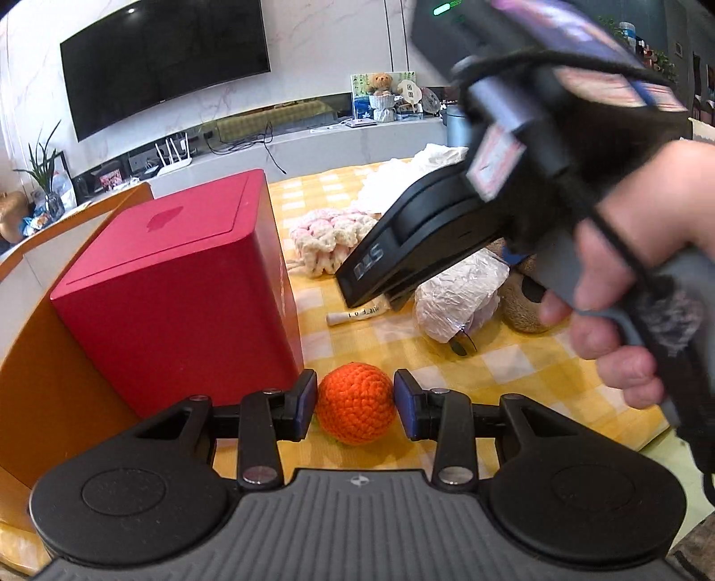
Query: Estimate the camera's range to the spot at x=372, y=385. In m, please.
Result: Around 0.13 meters.
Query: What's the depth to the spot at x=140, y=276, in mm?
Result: The camera is 117 millimeters from the spot at x=140, y=276.
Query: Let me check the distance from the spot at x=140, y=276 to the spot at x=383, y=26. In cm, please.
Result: That's roughly 199 centimeters.
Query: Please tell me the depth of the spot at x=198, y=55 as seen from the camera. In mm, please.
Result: About 1205 millimeters.
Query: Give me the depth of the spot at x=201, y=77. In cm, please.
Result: 129 centimeters, roughly.
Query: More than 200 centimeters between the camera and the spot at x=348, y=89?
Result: Nope
